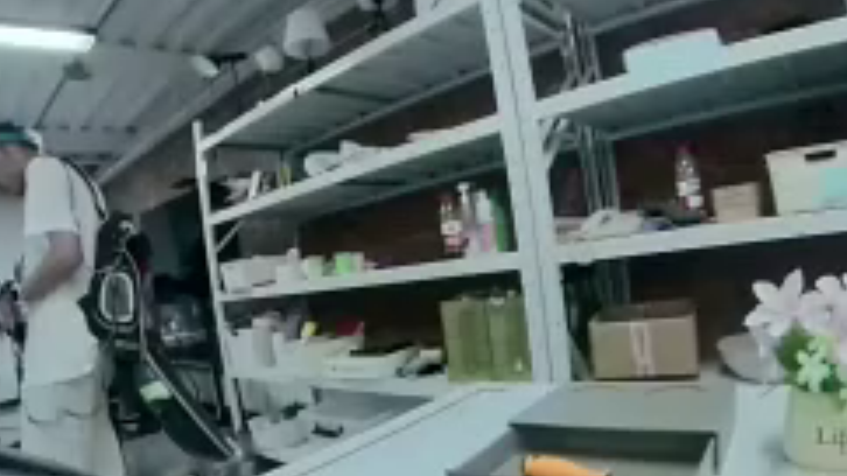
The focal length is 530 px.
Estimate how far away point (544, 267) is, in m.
1.520
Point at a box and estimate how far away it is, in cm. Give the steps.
Pixel: (649, 337)
Edges: (589, 343), (698, 337)
Size in the image = sqrt((698 - 589)**2 + (343 - 337)**2) = 109 px
Actual size ~ 29.0 cm
Distance from the camera = focal length * actual size / size in the image = 530 * 29.0 / 109 = 141.0 cm
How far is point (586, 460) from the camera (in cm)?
56.3
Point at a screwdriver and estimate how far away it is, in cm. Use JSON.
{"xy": [565, 470], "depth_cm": 50.4}
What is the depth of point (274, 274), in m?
2.523
